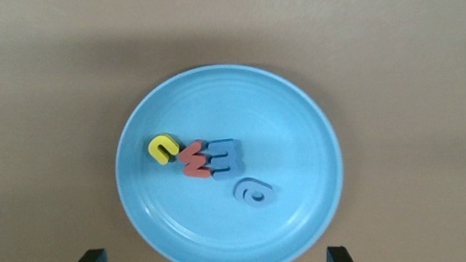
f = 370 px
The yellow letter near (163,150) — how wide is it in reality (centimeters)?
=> about 2.5 centimeters
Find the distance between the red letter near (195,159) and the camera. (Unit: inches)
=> about 13.2 inches
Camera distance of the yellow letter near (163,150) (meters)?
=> about 0.338 meters
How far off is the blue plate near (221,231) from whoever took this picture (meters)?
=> about 0.355 meters
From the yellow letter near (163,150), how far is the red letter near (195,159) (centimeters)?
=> about 3.1 centimeters
